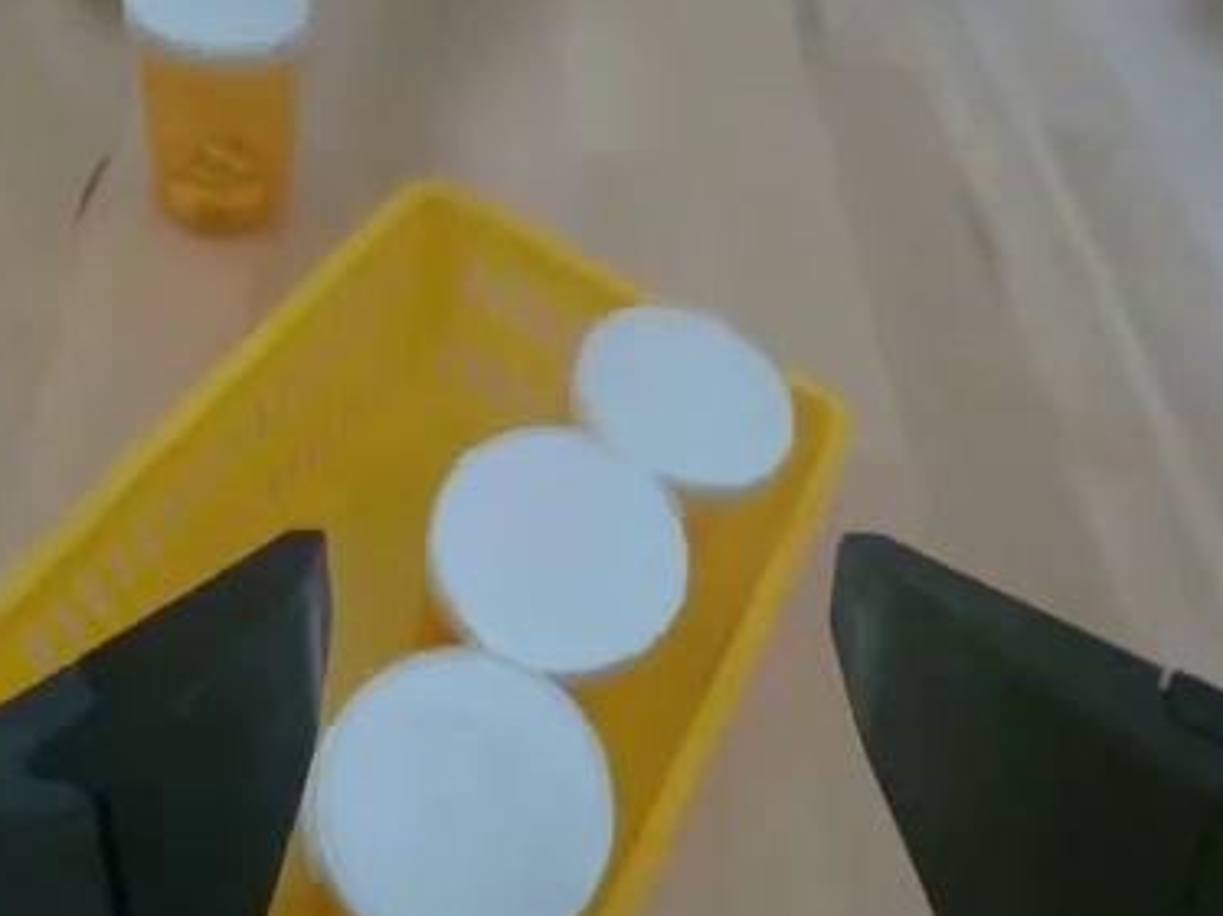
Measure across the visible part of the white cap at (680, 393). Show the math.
Actual size ≈ 4.9 cm
Endpoints: (591, 330), (780, 464)
Apparent size = sqrt((780 - 591)^2 + (464 - 330)^2) = 232 px
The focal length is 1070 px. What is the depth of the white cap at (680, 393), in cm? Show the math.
Depth = focal length * actual size / apparent size = 1070 * 4.9 / 232 = 22.6 cm
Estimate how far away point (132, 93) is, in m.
0.33
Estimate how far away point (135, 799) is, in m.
0.07
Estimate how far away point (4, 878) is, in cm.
5.1
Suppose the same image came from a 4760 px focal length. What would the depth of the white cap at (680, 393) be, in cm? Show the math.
Depth = focal length * actual size / apparent size = 4760 * 4.9 / 232 = 100.5 cm
